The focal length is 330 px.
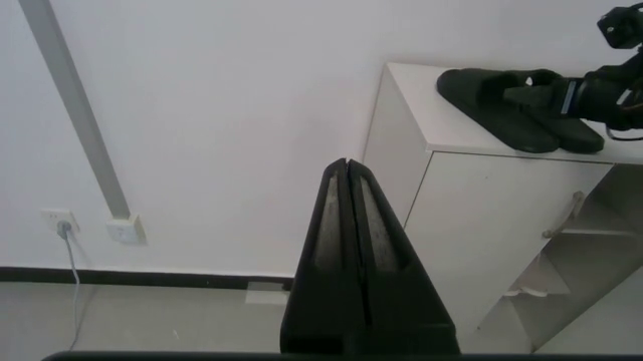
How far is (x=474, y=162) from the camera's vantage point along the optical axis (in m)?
0.399

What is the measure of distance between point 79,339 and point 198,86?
2.605 feet

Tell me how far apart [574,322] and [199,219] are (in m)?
0.915

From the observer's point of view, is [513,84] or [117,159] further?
[117,159]

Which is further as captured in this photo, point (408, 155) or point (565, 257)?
point (565, 257)

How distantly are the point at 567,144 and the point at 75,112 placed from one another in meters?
0.828

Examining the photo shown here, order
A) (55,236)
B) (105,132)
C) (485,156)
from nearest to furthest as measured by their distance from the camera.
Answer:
1. (485,156)
2. (105,132)
3. (55,236)

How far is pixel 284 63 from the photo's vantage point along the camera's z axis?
608mm

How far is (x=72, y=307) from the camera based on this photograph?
93.6 cm

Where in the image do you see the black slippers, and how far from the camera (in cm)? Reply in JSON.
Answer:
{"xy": [509, 124], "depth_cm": 41.1}

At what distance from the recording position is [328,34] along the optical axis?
58.2cm

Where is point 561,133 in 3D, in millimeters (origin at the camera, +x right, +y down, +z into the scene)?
(312, -64, 408)

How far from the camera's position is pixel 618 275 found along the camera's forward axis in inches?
25.08

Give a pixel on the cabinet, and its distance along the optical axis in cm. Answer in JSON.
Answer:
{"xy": [483, 231], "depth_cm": 48.7}

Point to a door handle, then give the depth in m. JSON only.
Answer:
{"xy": [575, 213], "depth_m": 0.457}

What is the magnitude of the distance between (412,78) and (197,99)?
1.344 feet

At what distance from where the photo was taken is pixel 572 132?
1.352ft

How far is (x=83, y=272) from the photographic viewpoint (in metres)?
0.951

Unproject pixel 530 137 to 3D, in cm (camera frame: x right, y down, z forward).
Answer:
(26.1, -5.6, 39.2)

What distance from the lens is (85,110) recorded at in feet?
2.100
